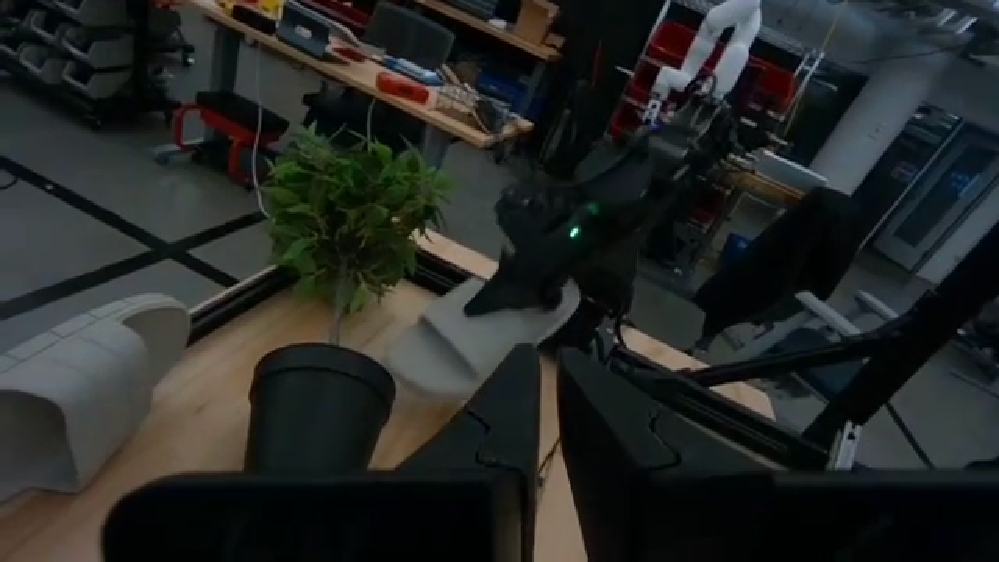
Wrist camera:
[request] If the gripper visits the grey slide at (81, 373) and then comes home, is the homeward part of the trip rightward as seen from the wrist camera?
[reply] yes
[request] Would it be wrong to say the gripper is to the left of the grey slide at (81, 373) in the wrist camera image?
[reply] yes
